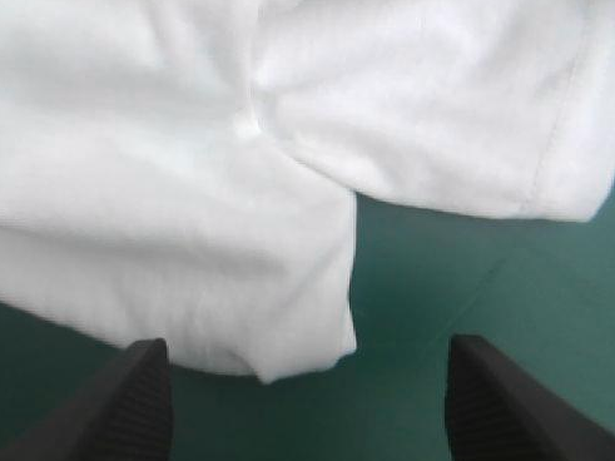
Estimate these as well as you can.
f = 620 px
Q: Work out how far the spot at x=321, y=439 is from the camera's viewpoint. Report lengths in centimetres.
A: 17.1 centimeters
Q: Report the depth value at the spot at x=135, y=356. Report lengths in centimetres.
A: 10.9 centimeters
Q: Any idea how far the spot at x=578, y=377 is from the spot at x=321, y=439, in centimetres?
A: 7.1 centimeters
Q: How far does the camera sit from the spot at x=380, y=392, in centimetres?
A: 17.0 centimeters
